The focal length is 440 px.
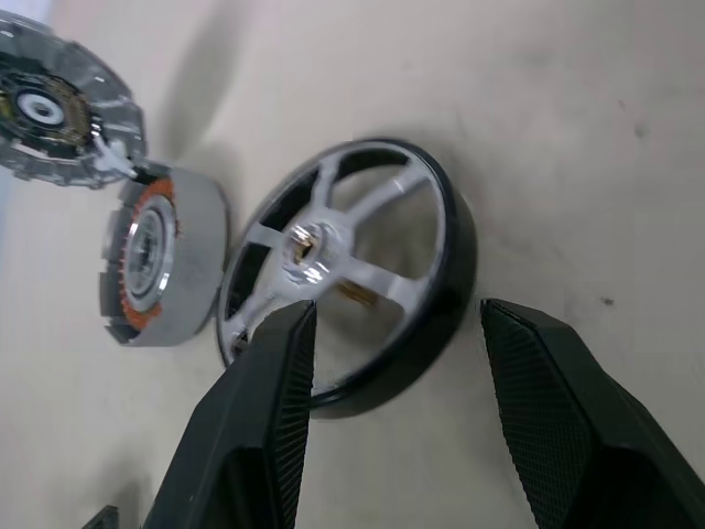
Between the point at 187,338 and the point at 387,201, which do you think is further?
the point at 187,338

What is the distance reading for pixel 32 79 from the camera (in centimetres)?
19.5

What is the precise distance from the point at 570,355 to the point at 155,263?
0.610 feet

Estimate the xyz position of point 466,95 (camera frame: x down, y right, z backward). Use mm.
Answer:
(-48, 33, -125)

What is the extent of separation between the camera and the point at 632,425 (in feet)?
0.199

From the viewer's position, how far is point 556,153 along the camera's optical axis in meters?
0.106

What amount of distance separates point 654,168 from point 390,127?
72 millimetres

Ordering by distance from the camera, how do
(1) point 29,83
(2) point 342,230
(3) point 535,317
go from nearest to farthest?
(3) point 535,317 → (2) point 342,230 → (1) point 29,83

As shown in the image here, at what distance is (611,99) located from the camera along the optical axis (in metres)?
0.100

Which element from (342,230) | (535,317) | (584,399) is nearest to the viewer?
(584,399)

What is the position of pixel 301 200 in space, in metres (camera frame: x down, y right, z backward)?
(-0.022, -0.016, -0.153)

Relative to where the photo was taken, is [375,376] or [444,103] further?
[444,103]

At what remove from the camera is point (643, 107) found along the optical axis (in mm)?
95

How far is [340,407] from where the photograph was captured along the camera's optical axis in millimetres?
98

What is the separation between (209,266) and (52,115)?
10.8cm

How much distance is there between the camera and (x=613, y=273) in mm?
94

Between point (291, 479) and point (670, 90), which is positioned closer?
point (291, 479)

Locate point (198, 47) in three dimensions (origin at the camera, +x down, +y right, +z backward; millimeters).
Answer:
(-128, -89, -261)

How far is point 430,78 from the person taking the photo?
13.4 centimetres

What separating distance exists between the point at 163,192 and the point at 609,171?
0.190 meters

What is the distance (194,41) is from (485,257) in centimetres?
24.2

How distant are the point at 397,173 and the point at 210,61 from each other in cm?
17.2

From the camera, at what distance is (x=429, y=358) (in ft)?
0.329
